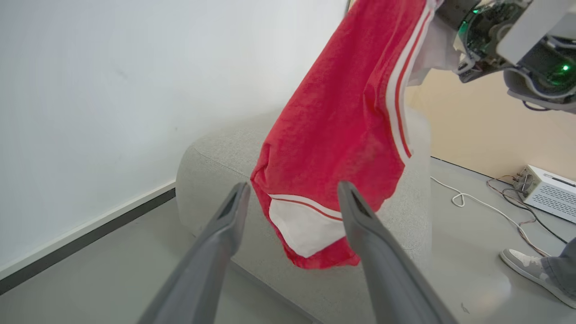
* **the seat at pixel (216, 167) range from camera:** 460 mm
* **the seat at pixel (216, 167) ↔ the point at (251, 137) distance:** 119 mm
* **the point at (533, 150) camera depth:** 1185 mm
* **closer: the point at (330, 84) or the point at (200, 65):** the point at (330, 84)
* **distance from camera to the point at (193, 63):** 652 mm
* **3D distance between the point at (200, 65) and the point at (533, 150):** 1760 mm
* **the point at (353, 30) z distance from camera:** 197 mm
